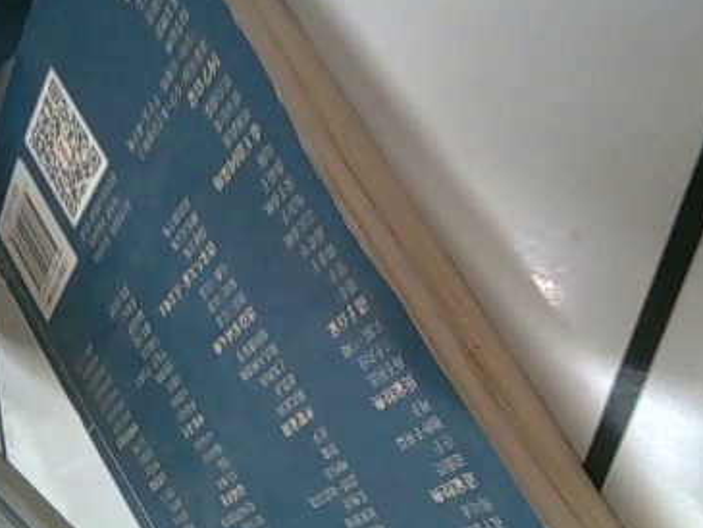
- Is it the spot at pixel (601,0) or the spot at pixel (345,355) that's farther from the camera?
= spot at pixel (345,355)
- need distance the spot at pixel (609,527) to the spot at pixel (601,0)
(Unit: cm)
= 7.2
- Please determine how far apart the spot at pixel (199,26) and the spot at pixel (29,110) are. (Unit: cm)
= 6.4
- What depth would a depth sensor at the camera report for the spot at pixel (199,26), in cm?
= 12.9
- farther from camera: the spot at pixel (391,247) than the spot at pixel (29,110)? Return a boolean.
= false
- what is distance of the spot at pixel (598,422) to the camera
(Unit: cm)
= 10.9
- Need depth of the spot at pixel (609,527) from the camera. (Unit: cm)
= 10.9
